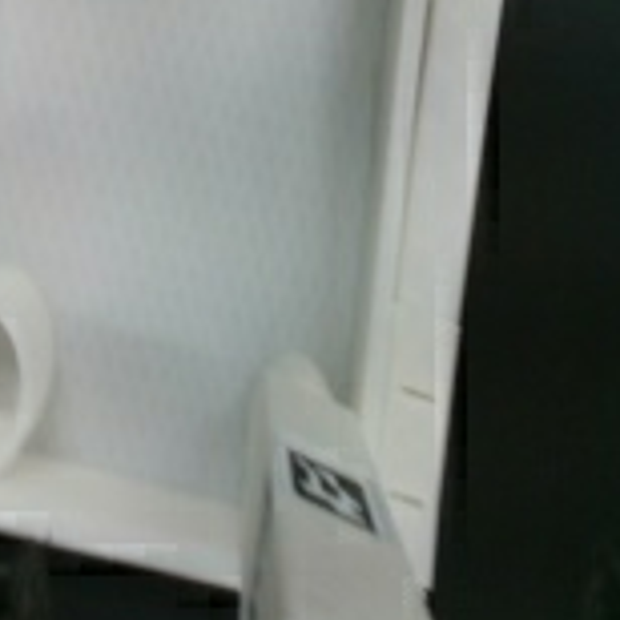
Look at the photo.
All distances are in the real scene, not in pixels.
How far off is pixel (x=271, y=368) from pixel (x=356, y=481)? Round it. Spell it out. Six centimetres
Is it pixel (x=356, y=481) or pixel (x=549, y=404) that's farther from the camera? Pixel (x=549, y=404)
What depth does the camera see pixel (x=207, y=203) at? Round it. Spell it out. Twenty-two centimetres
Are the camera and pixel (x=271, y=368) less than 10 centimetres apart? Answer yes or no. No
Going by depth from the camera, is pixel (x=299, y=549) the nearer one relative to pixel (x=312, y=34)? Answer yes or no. Yes
